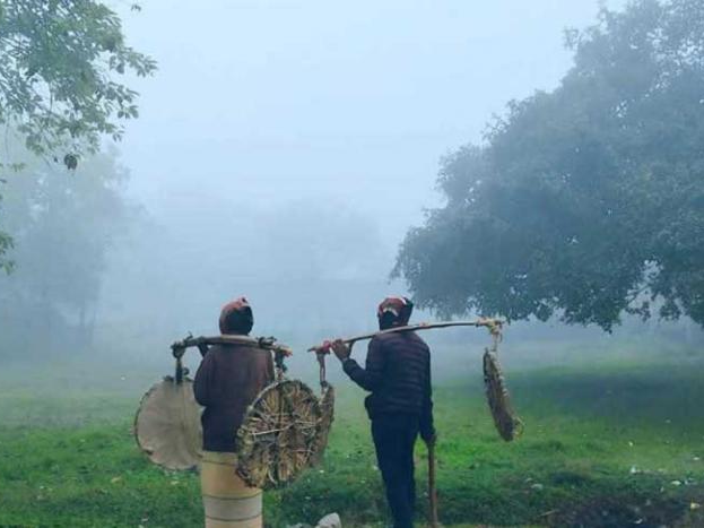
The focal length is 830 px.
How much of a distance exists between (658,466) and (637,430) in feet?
15.0

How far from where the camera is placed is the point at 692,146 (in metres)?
20.6

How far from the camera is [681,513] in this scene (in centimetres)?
1010

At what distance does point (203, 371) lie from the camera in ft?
22.6

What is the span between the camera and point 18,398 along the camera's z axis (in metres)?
24.5

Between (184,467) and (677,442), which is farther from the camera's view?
(677,442)

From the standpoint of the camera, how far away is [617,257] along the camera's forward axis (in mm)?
20308

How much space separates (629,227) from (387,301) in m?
13.3

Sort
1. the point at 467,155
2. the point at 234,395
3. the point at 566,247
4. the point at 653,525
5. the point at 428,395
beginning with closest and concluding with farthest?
the point at 234,395
the point at 428,395
the point at 653,525
the point at 566,247
the point at 467,155

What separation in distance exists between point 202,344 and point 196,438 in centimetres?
98

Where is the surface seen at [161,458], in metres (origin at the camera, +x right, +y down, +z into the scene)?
(-1.71, 1.74, 7.38)

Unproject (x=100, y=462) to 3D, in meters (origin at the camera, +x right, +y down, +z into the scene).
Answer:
(-3.86, 3.04, 12.56)

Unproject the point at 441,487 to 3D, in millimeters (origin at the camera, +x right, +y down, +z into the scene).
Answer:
(1153, 2894, 10742)

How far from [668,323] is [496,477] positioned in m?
31.9

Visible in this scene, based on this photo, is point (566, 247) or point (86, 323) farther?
point (86, 323)

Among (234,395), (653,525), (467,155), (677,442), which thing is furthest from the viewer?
(467,155)

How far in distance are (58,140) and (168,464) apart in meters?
9.21

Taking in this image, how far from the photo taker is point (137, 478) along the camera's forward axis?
11440 mm

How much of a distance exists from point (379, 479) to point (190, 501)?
2.48 metres

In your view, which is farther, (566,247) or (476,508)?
(566,247)

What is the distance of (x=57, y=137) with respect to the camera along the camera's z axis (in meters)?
14.8

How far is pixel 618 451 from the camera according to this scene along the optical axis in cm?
1440

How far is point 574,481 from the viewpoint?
11108 millimetres
